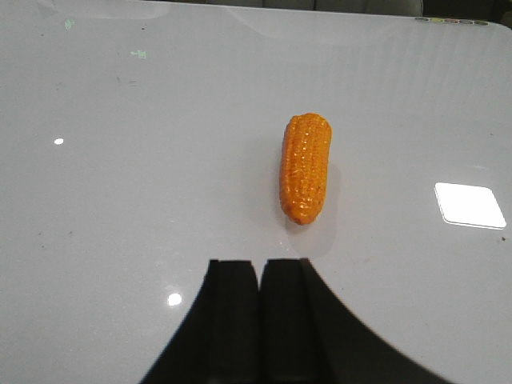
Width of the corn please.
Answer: My estimate is 4.0 centimetres.
